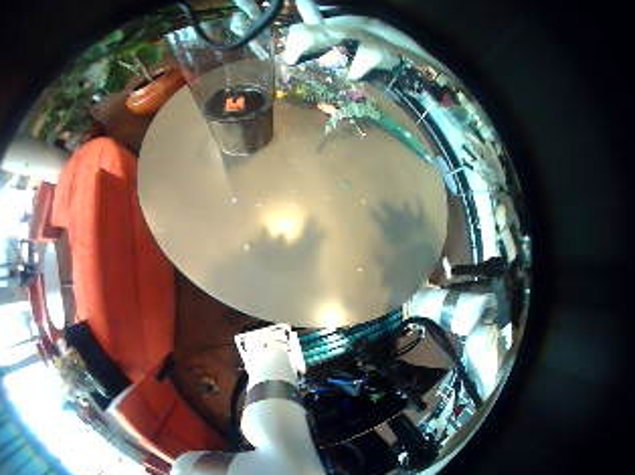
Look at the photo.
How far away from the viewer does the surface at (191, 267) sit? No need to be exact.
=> It's 19 centimetres away.
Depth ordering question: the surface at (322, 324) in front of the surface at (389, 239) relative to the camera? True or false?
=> true
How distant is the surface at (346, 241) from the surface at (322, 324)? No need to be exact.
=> Roughly 16 centimetres in a straight line.
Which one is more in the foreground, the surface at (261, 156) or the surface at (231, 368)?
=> The surface at (261, 156), by the look of it.
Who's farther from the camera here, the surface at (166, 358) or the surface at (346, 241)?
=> The surface at (166, 358), I'd say.
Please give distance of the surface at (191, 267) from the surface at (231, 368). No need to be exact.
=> Looks like 104 centimetres.
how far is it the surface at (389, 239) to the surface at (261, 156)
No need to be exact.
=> Somewhere around 30 centimetres.
